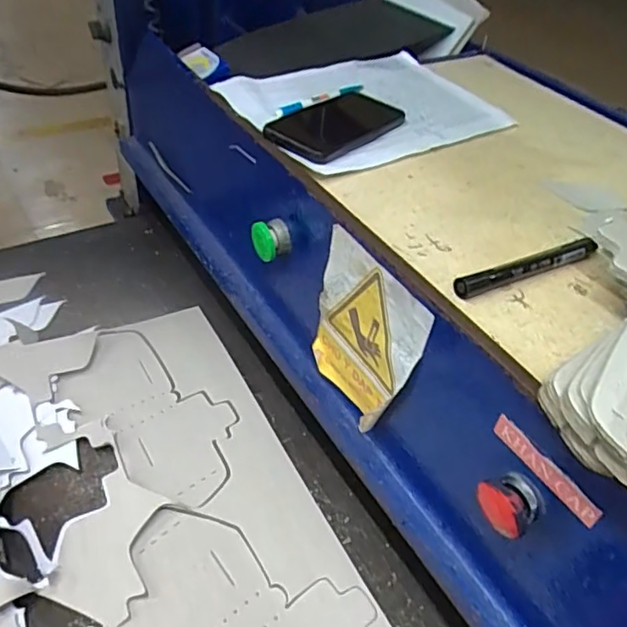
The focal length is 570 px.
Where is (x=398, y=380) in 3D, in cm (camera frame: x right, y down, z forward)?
(6.9, 5.4, 46.0)

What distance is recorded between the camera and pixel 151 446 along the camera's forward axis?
26.31 inches

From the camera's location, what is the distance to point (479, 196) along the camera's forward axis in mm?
536

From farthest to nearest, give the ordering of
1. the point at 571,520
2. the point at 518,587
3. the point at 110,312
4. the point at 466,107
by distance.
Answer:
the point at 110,312 → the point at 466,107 → the point at 518,587 → the point at 571,520

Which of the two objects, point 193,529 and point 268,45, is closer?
point 193,529

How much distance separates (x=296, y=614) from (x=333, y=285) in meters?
0.319

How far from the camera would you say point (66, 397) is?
27.18 inches

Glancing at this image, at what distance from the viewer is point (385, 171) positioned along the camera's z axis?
551 mm

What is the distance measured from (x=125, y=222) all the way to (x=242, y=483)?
0.548 m

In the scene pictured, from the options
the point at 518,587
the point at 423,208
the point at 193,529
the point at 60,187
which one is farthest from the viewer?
the point at 60,187

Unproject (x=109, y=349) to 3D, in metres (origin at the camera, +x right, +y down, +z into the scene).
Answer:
(-0.274, 0.048, 0.763)

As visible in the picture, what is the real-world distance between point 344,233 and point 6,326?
0.510m

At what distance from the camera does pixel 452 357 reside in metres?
0.406

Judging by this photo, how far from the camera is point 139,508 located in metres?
0.589

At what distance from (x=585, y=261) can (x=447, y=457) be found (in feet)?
0.656

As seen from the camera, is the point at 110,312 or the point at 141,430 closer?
the point at 141,430

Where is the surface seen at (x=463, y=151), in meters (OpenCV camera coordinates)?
(0.159, -0.172, 0.603)

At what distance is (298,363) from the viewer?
0.606 metres

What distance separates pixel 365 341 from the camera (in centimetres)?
49.4

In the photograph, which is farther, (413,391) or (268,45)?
(268,45)

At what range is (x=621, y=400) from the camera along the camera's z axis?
0.289 m

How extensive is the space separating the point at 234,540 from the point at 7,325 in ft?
1.356

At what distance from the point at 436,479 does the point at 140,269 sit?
0.608 meters
